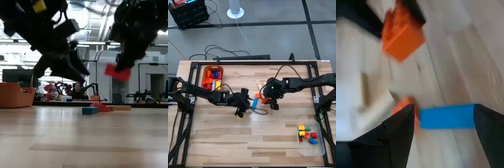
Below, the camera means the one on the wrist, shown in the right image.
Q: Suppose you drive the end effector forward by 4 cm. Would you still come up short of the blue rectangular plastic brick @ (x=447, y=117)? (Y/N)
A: Y
